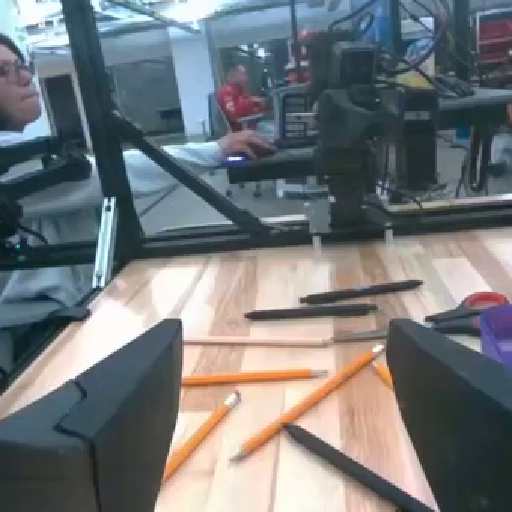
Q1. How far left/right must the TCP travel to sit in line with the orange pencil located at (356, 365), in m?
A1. right by 0.088

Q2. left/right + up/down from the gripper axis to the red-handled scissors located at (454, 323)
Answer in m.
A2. right by 0.191, down by 0.170

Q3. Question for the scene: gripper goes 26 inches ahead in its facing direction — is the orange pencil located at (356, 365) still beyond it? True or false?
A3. False.

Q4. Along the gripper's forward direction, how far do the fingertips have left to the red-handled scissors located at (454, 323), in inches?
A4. 12.5

